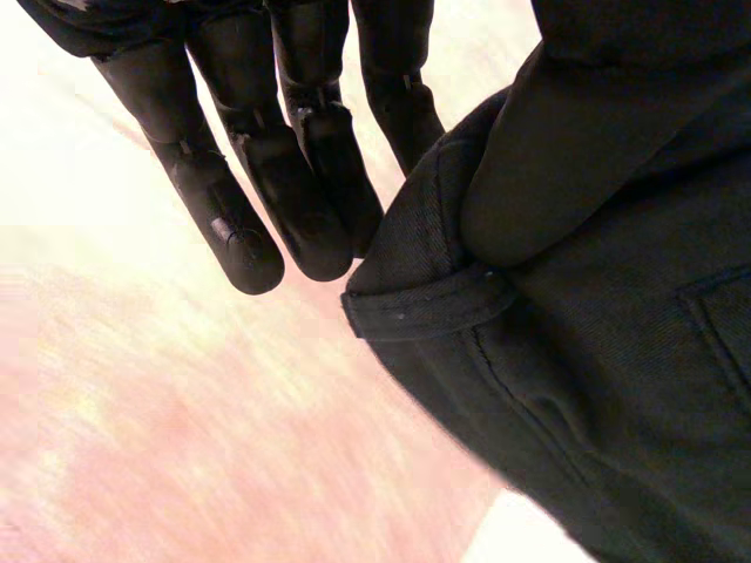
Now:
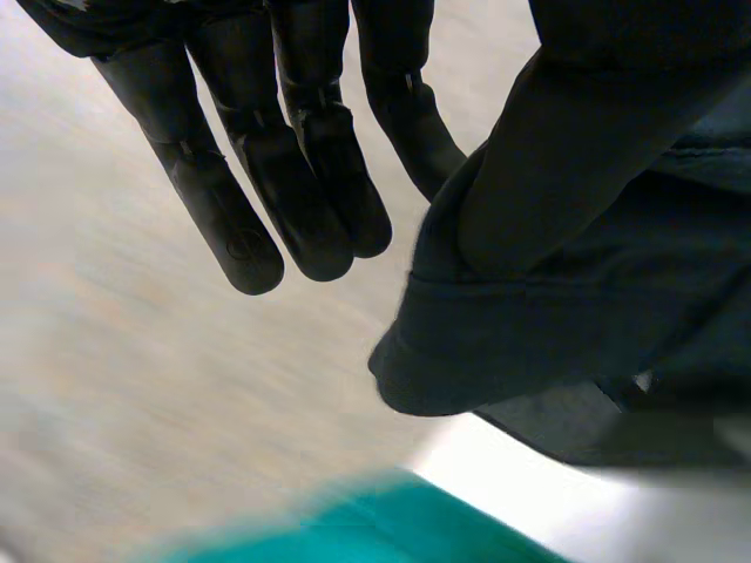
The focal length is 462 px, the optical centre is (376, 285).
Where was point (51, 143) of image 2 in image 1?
[59, 272]
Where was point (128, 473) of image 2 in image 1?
out of view
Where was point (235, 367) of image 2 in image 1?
[256, 476]
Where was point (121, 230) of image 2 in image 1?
[132, 349]
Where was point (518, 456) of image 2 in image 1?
[558, 539]
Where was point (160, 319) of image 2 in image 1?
[176, 435]
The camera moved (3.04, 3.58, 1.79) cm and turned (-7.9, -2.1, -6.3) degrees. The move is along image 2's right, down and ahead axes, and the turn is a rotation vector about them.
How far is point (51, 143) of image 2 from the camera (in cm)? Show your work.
Same point in image 1: (59, 272)
Lens distortion: small
Without the rotation = (59, 272) rotated by (7.9, 2.1, 6.3) degrees = (85, 175)
Parallax in x = 85 − 51 = 34 px
Pixels from centre = 85 − 376 = -291 px
Depth = (focal length × move right − pixels from centre × move ahead) ÷ parallax = (462 × 3.04 − (-291) × 1.79) ÷ 34 = (1404.48 − (-520.89)) ÷ 34 = 1925.37 ÷ 34 = 56.6 cm
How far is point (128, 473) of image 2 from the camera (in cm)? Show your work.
Same point in image 1: out of view, so can't triangulate
Estimated depth ≈ 55.1 cm
